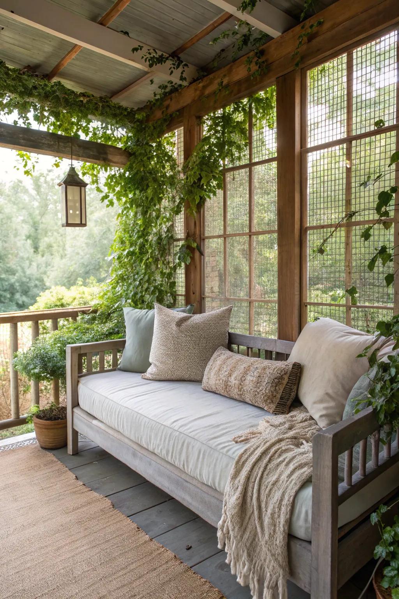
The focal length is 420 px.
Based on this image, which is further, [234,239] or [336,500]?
[234,239]

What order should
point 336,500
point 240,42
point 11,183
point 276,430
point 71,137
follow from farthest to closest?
1. point 11,183
2. point 71,137
3. point 240,42
4. point 276,430
5. point 336,500

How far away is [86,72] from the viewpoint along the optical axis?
10.6 ft

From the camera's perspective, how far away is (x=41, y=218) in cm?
1073

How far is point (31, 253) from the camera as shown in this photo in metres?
10.5

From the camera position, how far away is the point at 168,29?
2734mm

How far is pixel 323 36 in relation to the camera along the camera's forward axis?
89.2 inches

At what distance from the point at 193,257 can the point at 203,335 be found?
2.78 feet

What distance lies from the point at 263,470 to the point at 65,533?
1113mm

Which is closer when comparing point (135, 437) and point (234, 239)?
point (135, 437)

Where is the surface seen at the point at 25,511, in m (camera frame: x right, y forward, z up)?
(-0.91, 2.17, -1.10)

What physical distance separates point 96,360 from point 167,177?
1.89 meters

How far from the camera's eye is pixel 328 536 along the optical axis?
1205mm

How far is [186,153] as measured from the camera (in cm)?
330

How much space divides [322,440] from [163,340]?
5.38 feet

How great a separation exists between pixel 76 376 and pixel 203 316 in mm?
978

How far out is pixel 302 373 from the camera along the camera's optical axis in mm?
2082

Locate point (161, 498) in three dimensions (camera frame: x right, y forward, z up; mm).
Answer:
(-208, 2279, -1087)

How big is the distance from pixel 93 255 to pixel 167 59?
328 inches

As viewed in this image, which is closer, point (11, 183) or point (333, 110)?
point (333, 110)

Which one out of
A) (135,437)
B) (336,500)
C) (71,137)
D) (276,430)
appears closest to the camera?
(336,500)

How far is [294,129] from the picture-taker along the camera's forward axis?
96.5 inches

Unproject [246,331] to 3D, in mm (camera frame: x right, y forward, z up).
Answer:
(326, 2895, -220)
